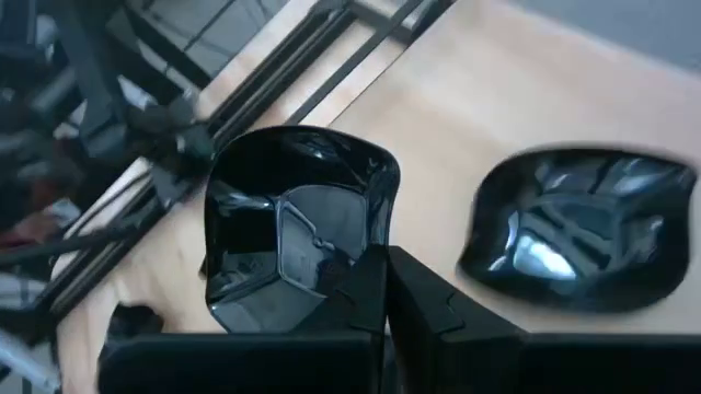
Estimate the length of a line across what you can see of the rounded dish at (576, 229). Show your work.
Physical span ≈ 8.0 cm
Edge pixels: (570, 309), (583, 147)
Span in the image = √((583 − 570)² + (309 − 147)²) = 163 px
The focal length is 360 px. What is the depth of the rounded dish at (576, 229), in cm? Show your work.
Distance from the camera = focal length × physical span / span in the image = 360 × 8.0 / 163 = 17.7 cm
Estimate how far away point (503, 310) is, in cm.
19.2
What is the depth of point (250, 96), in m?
0.596
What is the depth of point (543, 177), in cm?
18.7
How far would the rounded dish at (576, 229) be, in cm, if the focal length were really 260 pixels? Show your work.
Distance from the camera = focal length × physical span / span in the image = 260 × 8.0 / 163 = 12.8 cm
